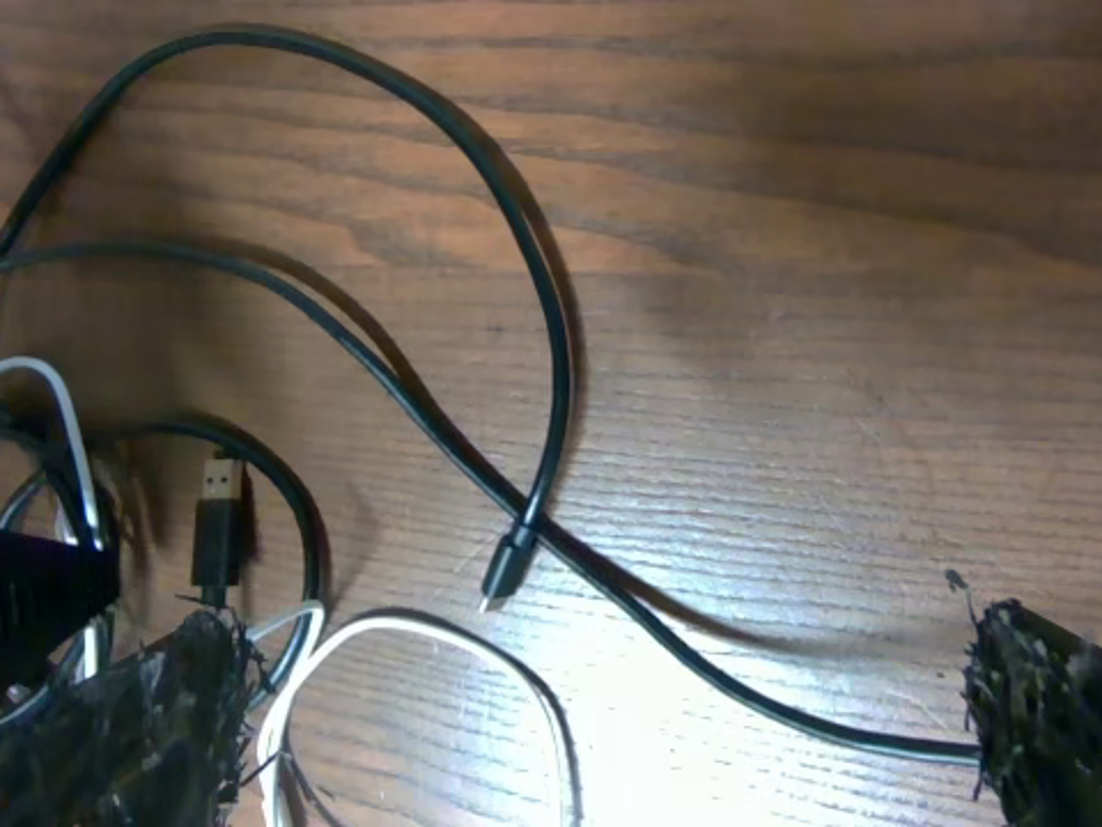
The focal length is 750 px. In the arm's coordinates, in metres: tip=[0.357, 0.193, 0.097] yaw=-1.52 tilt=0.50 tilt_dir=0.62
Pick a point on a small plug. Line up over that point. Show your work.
Small plug: at (221, 520)
Going straight down, the gripper lands at: (704, 537)
Gap right in the image ~ -0.148 m
Gap up in the image ~ -0.001 m
Image right, in the arm's axes = (cos(yaw), sin(yaw)) = (cos(-1.52), sin(-1.52)) = (0.051, -0.999)
Image up, in the arm's axes = (-sin(yaw), cos(yaw)) = (0.999, 0.051)
Move = gap right * image right + gap up * image up = -0.148 * (0.051, -0.999) + (-0.001) * (0.999, 0.051) = (-0.009, 0.148) m
New position = tip + move = (0.357, 0.193) + (-0.009, 0.148) = (0.348, 0.341) m
Length of the move = sqrt((-0.009)**2 + 0.148**2) = 0.148 m
Lined up before moving (within 0.02 m)? 0.148 >= 0.02, so no
